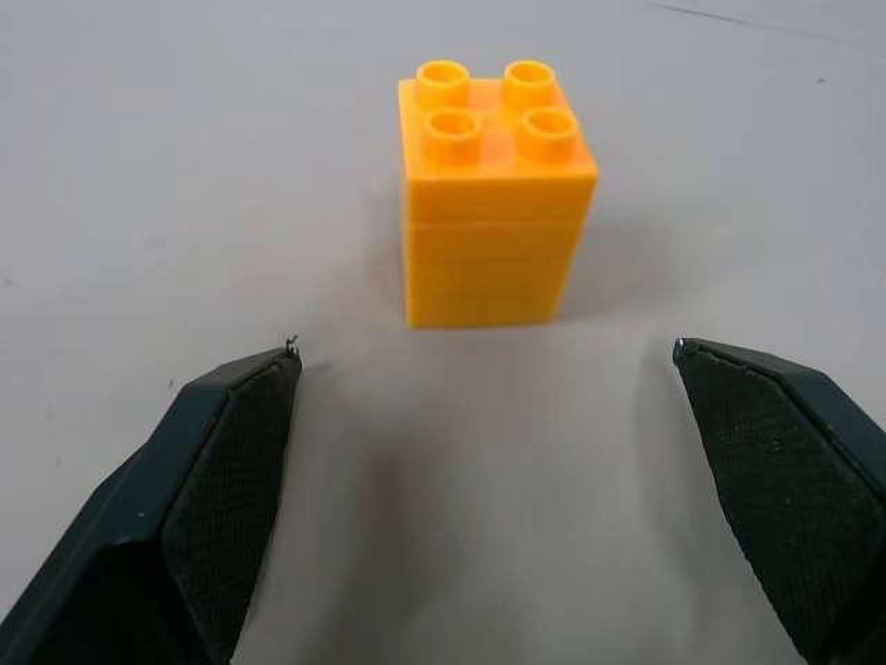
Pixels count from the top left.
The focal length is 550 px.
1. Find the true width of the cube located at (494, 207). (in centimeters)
3.0 cm
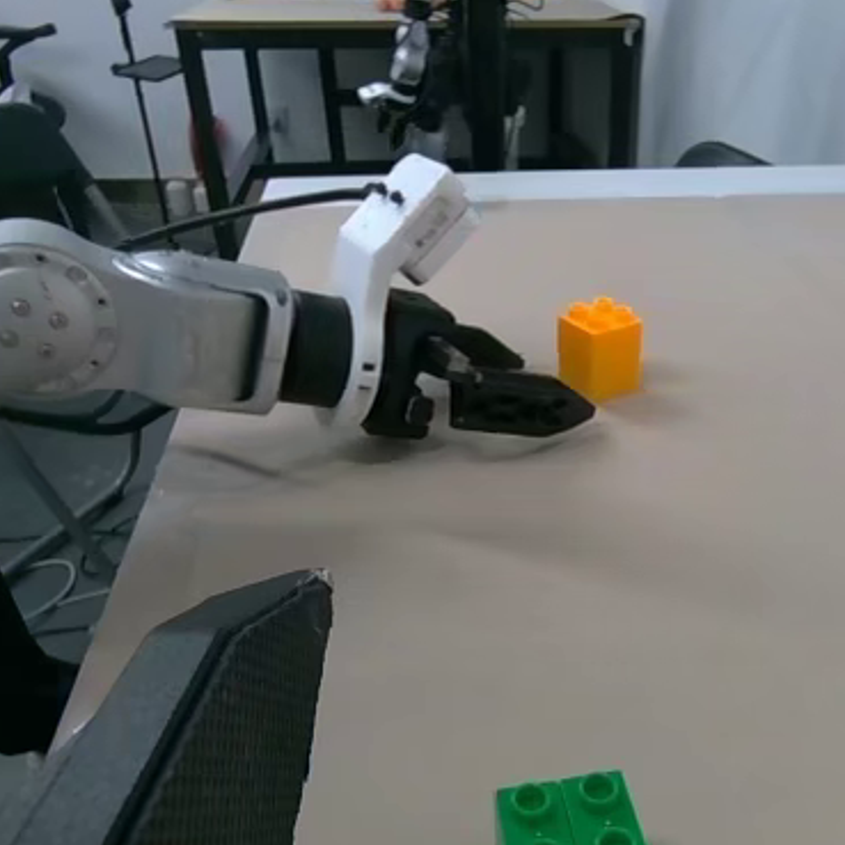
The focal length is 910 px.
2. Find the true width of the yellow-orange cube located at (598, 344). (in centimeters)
4.2 cm
